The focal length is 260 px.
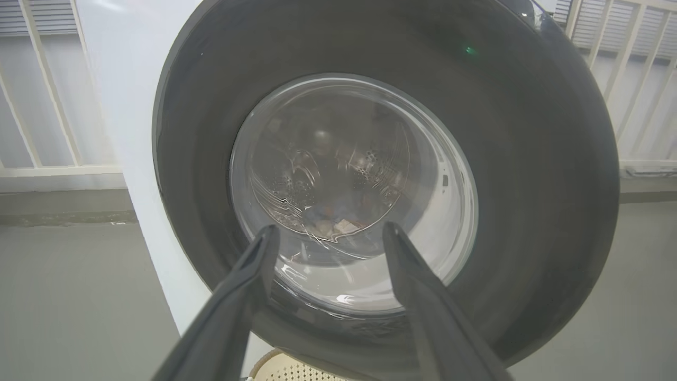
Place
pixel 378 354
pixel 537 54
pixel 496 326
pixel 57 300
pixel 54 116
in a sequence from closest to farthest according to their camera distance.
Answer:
pixel 537 54, pixel 496 326, pixel 378 354, pixel 57 300, pixel 54 116

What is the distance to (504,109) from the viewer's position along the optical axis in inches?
7.41

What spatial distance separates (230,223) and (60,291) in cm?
77.3

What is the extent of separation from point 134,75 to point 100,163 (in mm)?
1005

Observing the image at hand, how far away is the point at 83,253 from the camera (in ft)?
2.794

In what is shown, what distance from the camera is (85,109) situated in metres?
0.902

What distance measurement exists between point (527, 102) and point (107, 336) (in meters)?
0.910

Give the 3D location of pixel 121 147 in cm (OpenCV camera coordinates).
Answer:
(-27.0, -4.6, 31.2)

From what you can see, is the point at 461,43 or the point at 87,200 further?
the point at 87,200

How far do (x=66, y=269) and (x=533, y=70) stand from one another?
4.011 feet

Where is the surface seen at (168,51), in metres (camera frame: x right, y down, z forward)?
(-0.186, -0.146, 0.276)

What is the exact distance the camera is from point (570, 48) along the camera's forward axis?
0.156 m

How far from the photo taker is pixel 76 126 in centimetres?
92.2

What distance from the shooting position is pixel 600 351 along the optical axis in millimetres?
569

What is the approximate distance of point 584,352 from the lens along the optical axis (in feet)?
1.865

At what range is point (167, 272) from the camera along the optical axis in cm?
39.3

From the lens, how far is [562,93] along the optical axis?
0.167 metres

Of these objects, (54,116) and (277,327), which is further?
(54,116)

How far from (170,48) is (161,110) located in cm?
6.8

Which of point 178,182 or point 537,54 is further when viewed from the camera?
point 178,182

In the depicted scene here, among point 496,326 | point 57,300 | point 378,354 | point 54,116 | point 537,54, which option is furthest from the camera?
point 54,116

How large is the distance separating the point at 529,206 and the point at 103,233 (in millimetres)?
1305

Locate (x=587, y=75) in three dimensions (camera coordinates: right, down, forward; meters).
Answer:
(0.162, -0.071, 0.159)
